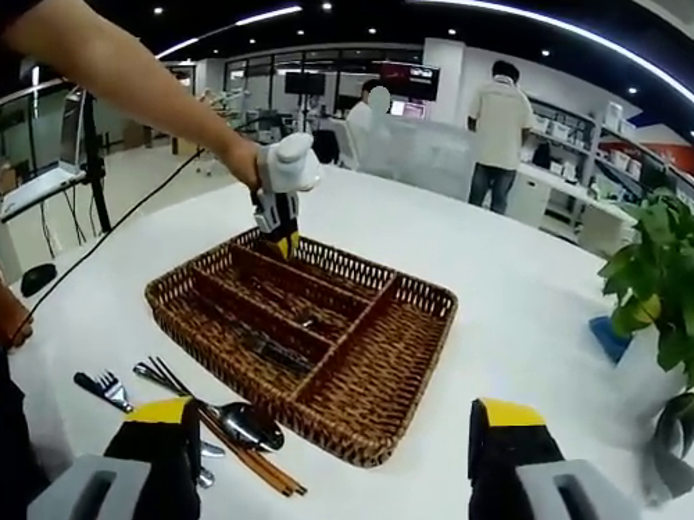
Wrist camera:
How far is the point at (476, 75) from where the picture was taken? 366.4cm
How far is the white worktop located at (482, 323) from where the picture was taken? 42.4cm
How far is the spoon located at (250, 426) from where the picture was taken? 23.8cm
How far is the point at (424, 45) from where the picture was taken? 377.3cm
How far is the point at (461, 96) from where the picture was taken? 392.6cm
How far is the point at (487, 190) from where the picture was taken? 210.0cm
